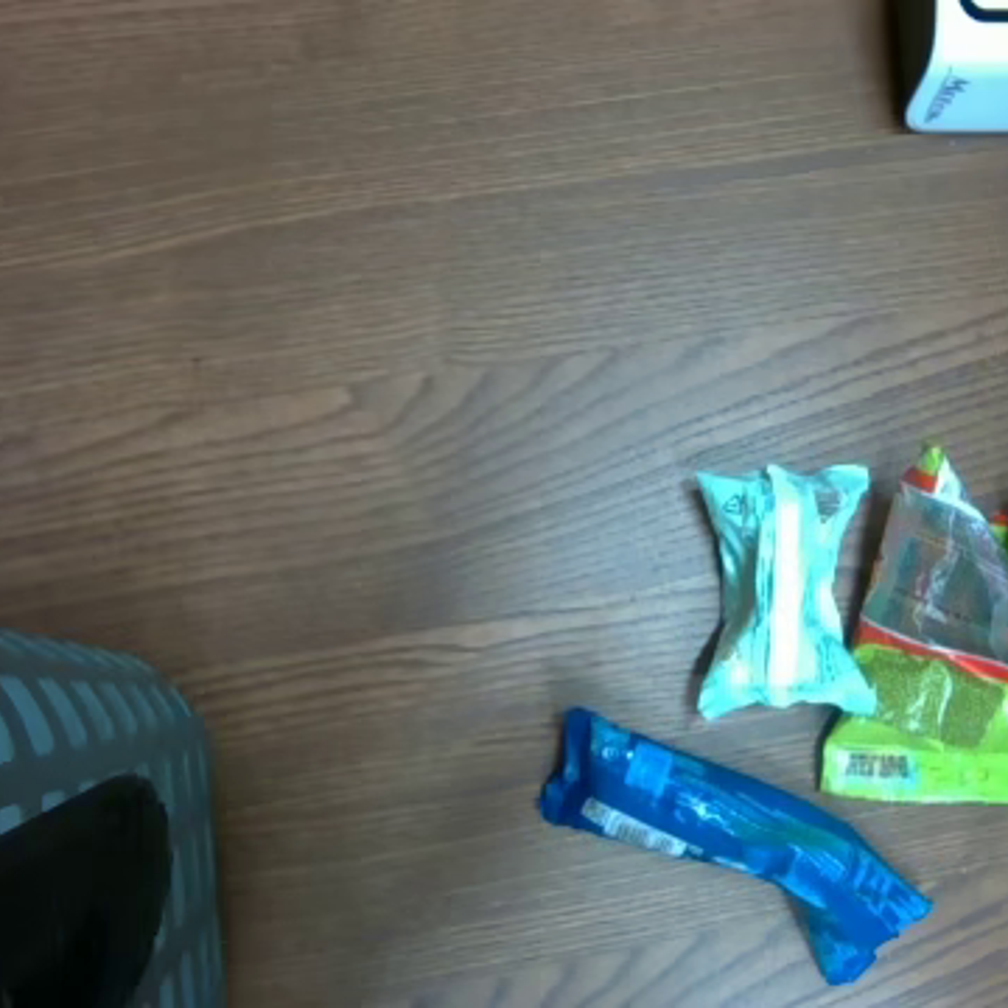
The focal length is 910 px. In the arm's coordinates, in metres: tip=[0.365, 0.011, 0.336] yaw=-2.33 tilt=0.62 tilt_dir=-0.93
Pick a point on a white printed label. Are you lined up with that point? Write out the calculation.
White printed label: at (620, 827)
Going straight down, the gripper lands at: (547, 683)
Offset right in the picture ≈ 0.032 m
Offset up in the picture ≈ -0.062 m
Picture right, in the arm's axes = (cos(yaw), sin(yaw)) = (cos(-2.33), sin(-2.33)) = (-0.688, -0.725)
Picture up, in the arm's axes = (-sin(yaw), cos(yaw)) = (0.725, -0.688)
Move = offset right × picture right + offset up × picture up = 0.032 × (-0.688, -0.725) + (-0.062) × (0.725, -0.688) = (-0.067, 0.019) m
Target = tip + move = (0.365, 0.011) + (-0.067, 0.019) = (0.298, 0.030) m
Distance to move = √((-0.067)² + 0.019²) = 0.070 m
Lined up (within 0.02 m)? 0.070 ≥ 0.02, so no
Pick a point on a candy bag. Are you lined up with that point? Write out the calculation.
Candy bag: at (782, 513)
Going straight down, the gripper lands at: (547, 683)
Offset right in the picture ≈ 0.102 m
Offset up in the picture ≈ 0.077 m
Picture right, in the arm's axes = (cos(yaw), sin(yaw)) = (cos(-2.33), sin(-2.33)) = (-0.688, -0.725)
Picture up, in the arm's axes = (-sin(yaw), cos(yaw)) = (0.725, -0.688)
Move = offset right × picture right + offset up × picture up = 0.102 × (-0.688, -0.725) + 0.077 × (0.725, -0.688) = (-0.014, -0.127) m
Target = tip + move = (0.365, 0.011) + (-0.014, -0.127) = (0.351, -0.116) m
Distance to move = √((-0.014)² + (-0.127)²) = 0.128 m
Lined up (within 0.02 m)? 0.128 ≥ 0.02, so no
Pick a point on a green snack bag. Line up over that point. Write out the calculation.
Green snack bag: at (975, 732)
Going straight down, the gripper lands at: (547, 683)
Offset right in the picture ≈ 0.205 m
Offset up in the picture ≈ -0.022 m
Picture right, in the arm's axes = (cos(yaw), sin(yaw)) = (cos(-2.33), sin(-2.33)) = (-0.688, -0.725)
Picture up, in the arm's axes = (-sin(yaw), cos(yaw)) = (0.725, -0.688)
Move = offset right × picture right + offset up × picture up = 0.205 × (-0.688, -0.725) + (-0.022) × (0.725, -0.688) = (-0.157, -0.133) m
Target = tip + move = (0.365, 0.011) + (-0.157, -0.133) = (0.208, -0.122) m
Distance to move = √((-0.157)² + (-0.133)²) = 0.206 m
Lined up before moving (within 0.02 m)? 0.206 ≥ 0.02, so no
